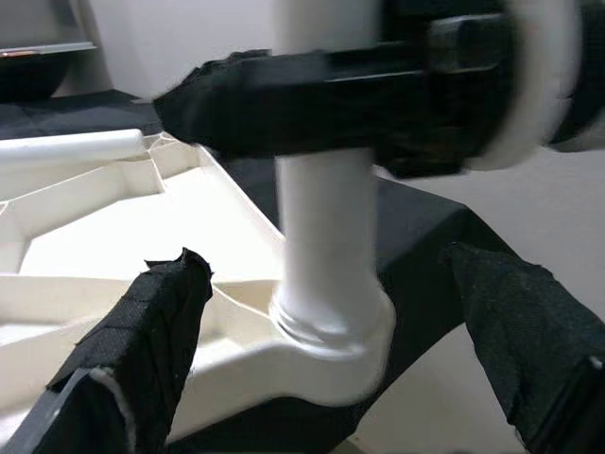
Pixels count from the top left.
Which is closest to the camera between the socket at (x=325, y=331) and the point at (x=143, y=36)? Answer: the socket at (x=325, y=331)
Using depth, how far is the point at (x=143, y=36) from the socket at (x=325, y=331) (millimetres)? Say it as you would aloud. Answer: eight hundred seventy-eight millimetres
Where along the depth axis is the point at (x=584, y=192), counting from the camera (millimetres)? Say it as you would aloud. Answer: three hundred sixty-three millimetres
